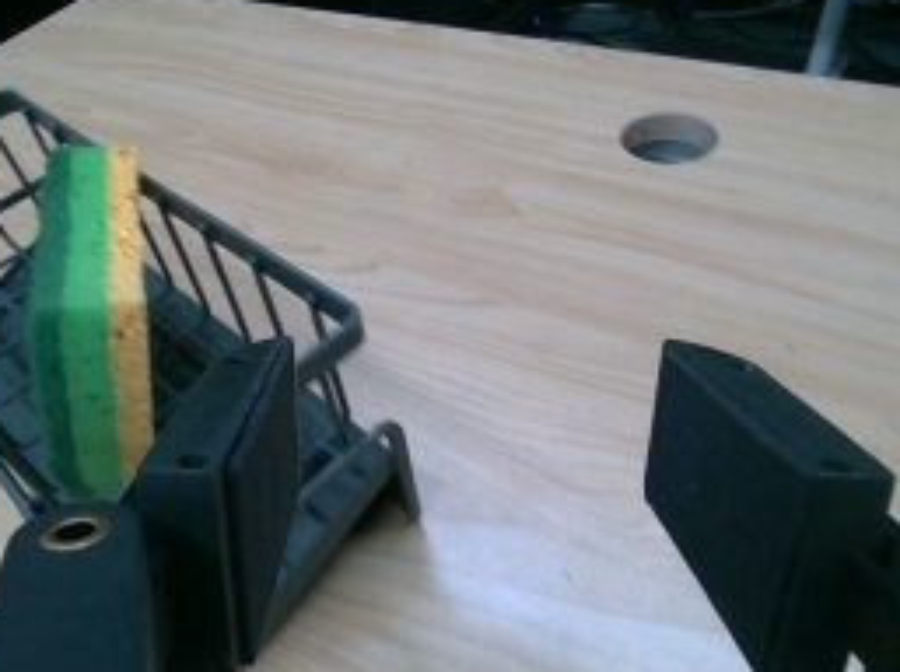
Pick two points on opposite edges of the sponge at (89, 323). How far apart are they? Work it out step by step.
Physical span ~ 2.7 cm
Opposite edges: (28, 326), (143, 321)
Span in the image = sqrt((143 - 28)**2 + (326 - 321)**2) = 115 px
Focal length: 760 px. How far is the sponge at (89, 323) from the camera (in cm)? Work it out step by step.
Distance from the camera = focal length * physical span / span in the image = 760 * 2.7 / 115 = 17.8 cm
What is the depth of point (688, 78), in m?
0.441
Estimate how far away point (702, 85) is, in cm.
43.3
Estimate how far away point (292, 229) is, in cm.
39.6
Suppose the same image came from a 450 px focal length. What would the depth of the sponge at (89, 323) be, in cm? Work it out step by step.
Distance from the camera = focal length * physical span / span in the image = 450 * 2.7 / 115 = 10.6 cm
